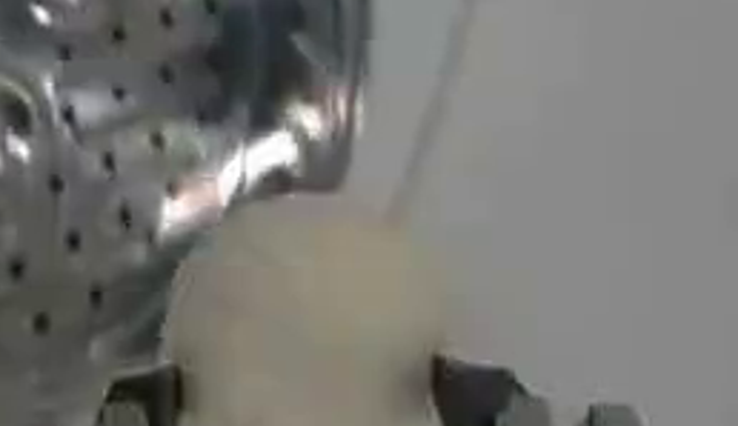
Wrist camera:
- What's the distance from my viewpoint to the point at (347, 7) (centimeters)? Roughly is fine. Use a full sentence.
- In this image, the depth of the point at (347, 7) is roughly 37 cm.
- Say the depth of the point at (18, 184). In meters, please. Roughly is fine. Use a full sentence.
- The camera sees the point at (18, 184) at a depth of 0.34 m.
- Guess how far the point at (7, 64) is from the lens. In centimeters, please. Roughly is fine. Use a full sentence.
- The point at (7, 64) appears at a camera distance of 34 cm.
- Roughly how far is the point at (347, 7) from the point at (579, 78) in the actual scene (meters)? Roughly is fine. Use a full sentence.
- A string stretched from the point at (347, 7) to the point at (579, 78) would measure 0.28 m.
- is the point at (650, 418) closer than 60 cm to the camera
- Yes.
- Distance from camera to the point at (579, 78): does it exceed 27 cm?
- Yes.
